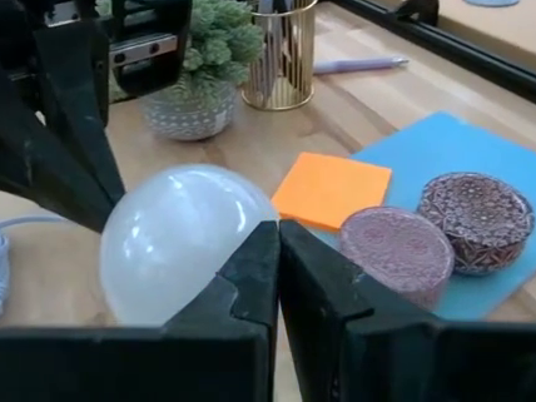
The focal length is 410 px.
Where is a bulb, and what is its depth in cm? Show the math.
Pixel: (184, 219)
Endpoints: (107, 297), (235, 174)
Size in pixels = sqrt((235 - 107)^2 + (297 - 174)^2) = 178 px
True size: about 5.2 cm
Depth = focal length * true size / size in pixels = 410 * 5.2 / 178 = 12.0 cm
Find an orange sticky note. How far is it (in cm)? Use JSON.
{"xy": [332, 187], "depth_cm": 31.3}
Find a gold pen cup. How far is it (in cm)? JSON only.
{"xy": [277, 89], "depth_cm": 41.7}
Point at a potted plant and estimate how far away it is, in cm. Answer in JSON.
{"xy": [187, 109], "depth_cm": 35.0}
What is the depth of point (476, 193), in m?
0.249
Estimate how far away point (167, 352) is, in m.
0.034
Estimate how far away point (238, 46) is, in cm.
33.9
